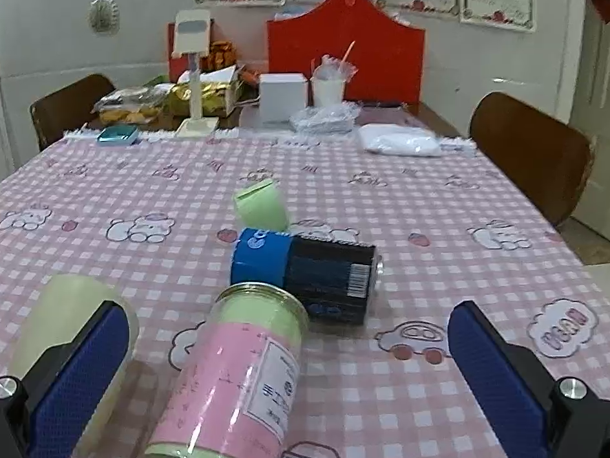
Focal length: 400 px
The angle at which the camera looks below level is 32 degrees.
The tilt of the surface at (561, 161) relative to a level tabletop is 60 degrees.
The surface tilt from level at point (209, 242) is 0 degrees.
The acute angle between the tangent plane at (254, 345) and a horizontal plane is 14 degrees.
